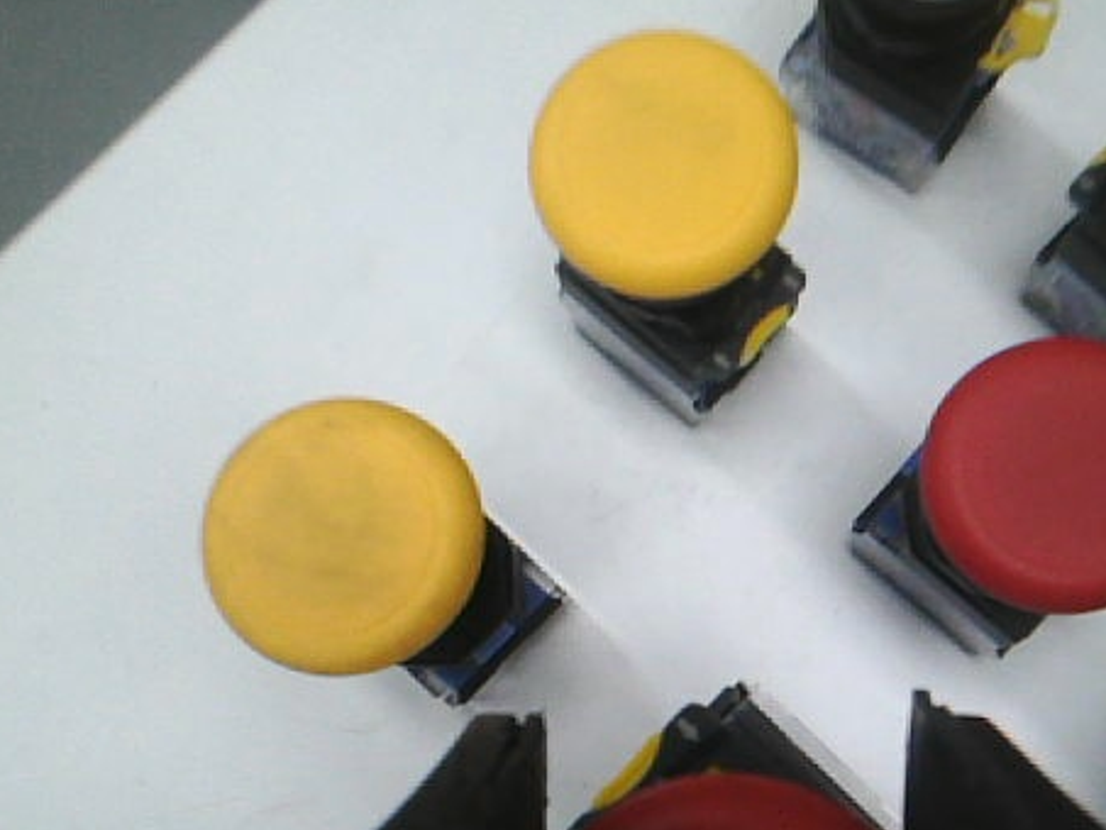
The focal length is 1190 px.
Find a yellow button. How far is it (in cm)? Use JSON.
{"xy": [662, 147], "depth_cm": 16.9}
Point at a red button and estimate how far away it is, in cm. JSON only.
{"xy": [1058, 460], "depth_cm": 16.2}
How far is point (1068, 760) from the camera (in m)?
0.23
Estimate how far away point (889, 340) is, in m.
0.24
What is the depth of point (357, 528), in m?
0.16
